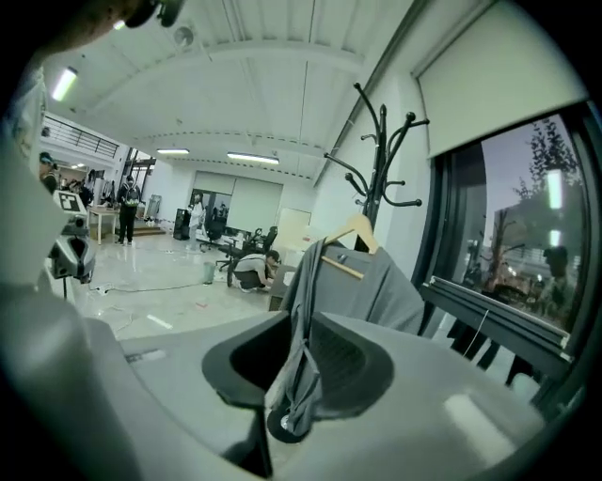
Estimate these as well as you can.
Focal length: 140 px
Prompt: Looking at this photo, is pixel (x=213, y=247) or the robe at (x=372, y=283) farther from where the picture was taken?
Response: pixel (x=213, y=247)

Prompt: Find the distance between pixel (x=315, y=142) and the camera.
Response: 2.44 m

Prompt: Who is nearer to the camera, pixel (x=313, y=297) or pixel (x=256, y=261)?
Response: pixel (x=313, y=297)

